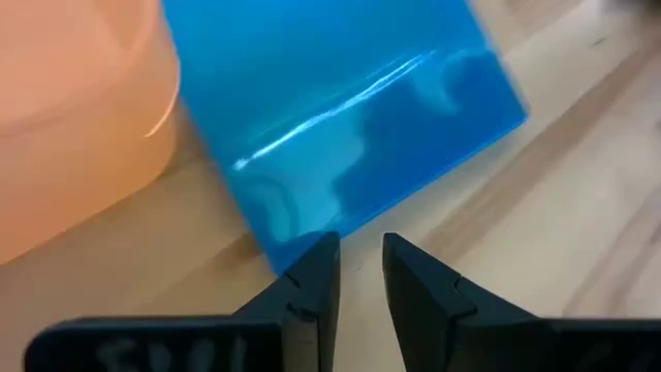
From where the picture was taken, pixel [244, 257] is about 145 millimeters away.
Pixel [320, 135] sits 157 millimeters from the camera.
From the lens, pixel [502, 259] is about 194 millimeters away.
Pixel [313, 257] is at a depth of 84 millimeters.
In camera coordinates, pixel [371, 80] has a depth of 168 millimeters.
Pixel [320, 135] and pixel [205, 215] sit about 63 millimeters from each other.
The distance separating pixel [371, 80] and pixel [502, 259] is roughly 127 millimeters.
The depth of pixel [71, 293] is 121 millimeters.
